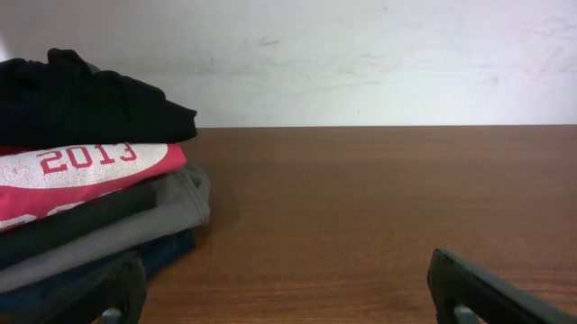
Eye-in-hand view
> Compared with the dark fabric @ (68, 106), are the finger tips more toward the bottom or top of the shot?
Bottom.
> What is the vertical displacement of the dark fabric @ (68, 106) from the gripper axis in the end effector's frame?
Up 3 millimetres.
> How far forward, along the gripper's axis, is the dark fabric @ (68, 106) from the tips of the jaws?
183 millimetres.
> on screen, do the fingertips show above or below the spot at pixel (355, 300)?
Above.
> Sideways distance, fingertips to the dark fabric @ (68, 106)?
Left 197 millimetres.
